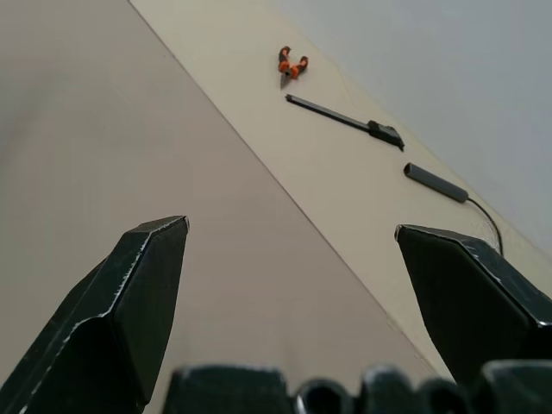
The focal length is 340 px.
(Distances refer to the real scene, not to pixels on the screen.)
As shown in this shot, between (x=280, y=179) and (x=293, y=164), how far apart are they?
4.5 cm

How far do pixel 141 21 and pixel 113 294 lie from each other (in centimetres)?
57.7

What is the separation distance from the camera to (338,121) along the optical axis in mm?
572

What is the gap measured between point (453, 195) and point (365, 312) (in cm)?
32.6

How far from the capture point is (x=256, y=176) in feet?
1.250

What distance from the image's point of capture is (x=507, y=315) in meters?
0.061

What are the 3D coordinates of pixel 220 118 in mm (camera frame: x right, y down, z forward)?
(-63, -104, 428)

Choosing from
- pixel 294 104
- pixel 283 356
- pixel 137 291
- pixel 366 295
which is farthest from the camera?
pixel 294 104

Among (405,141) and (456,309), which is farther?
(405,141)

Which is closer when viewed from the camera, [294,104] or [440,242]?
[440,242]

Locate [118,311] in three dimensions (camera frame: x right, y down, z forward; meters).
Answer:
(-0.026, 0.019, 0.059)

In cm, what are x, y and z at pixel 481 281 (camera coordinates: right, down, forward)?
(4.1, 1.6, 6.7)

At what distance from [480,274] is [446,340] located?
2.1cm

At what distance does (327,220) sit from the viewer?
39.1 cm

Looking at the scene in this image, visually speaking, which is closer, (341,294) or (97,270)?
(97,270)

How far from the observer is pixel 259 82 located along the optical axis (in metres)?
0.549

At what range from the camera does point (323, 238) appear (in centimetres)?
36.7

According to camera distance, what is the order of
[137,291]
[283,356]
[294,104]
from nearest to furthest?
[137,291] → [283,356] → [294,104]

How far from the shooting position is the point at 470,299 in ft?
0.231

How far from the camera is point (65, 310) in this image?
5.9cm

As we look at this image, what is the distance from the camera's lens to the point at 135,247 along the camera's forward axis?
0.235 feet

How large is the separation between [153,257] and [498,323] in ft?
0.227

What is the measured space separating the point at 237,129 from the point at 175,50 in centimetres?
18.7
